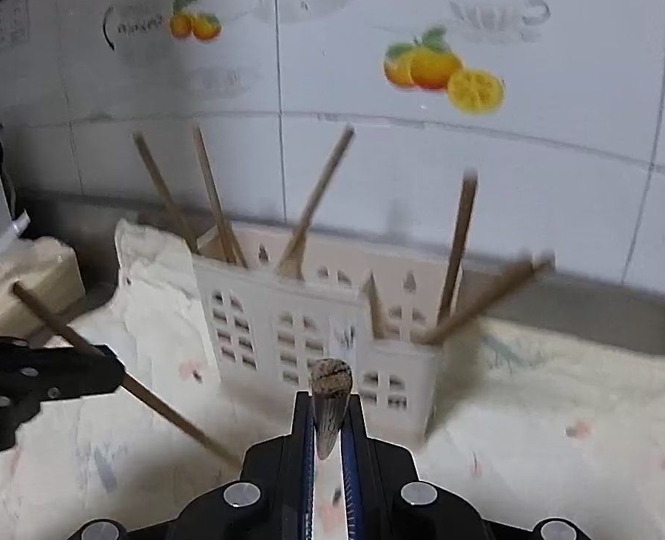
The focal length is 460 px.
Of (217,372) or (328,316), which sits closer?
(328,316)

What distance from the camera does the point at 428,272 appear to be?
12.67 inches

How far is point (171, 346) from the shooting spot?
448mm

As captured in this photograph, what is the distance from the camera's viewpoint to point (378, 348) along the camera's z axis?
29.7 cm

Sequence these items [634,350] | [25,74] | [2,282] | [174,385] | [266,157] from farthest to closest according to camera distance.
[25,74] → [2,282] → [266,157] → [174,385] → [634,350]

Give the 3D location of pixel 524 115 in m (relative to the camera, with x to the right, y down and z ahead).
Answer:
(0.152, -0.124, 0.325)

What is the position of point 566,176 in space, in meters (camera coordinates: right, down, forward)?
(0.191, -0.078, 0.332)

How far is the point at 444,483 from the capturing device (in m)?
0.31

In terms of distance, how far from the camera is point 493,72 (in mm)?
318

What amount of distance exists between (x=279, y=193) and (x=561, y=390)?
0.33 metres

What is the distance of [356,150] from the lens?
1.303 feet

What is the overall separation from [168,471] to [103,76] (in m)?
0.44

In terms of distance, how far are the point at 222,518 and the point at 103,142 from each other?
0.56 metres

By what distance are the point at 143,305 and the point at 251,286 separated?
24.4cm

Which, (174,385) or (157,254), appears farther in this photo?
(157,254)

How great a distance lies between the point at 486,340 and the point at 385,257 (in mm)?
132

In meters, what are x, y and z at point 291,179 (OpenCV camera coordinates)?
(-0.040, -0.088, 0.436)

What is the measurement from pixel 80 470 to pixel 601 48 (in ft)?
1.74

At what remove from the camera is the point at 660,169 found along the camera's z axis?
11.50 inches

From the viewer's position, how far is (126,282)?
1.685 feet

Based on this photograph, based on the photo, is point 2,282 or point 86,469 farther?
point 2,282

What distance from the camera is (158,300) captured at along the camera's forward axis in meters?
0.49

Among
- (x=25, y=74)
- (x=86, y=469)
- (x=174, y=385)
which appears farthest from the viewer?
(x=25, y=74)
